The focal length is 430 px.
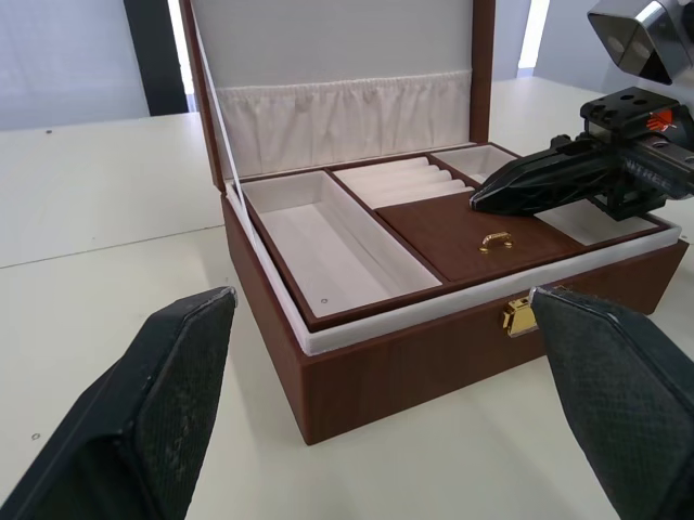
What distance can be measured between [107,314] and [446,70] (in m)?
0.304

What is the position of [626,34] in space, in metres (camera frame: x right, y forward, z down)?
(0.131, 0.198, -0.106)

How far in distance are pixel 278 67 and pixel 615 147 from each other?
0.707 ft

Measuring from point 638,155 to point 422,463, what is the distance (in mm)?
179

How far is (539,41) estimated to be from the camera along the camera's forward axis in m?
1.077

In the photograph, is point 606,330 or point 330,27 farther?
point 330,27

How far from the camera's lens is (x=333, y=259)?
255 mm

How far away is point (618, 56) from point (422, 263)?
15.2 cm

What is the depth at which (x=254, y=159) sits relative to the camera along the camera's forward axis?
11.97 inches

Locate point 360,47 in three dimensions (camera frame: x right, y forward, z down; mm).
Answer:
(10, 313, -156)

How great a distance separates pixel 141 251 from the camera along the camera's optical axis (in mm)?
316

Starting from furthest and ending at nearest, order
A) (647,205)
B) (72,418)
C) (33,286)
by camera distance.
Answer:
(33,286)
(647,205)
(72,418)

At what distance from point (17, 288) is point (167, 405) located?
285 millimetres

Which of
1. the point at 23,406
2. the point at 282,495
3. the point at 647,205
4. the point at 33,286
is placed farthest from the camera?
the point at 33,286

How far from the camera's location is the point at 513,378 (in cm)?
21.4

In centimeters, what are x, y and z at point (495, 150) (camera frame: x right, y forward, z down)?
(11.9, 34.3, -8.8)

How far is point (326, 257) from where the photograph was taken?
257mm

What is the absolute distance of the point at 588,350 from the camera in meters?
0.076

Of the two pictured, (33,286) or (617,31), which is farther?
(33,286)

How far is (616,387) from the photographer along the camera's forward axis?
0.069m

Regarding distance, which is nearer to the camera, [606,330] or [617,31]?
[606,330]

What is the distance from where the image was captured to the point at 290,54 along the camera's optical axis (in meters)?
0.296

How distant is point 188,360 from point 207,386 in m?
0.012
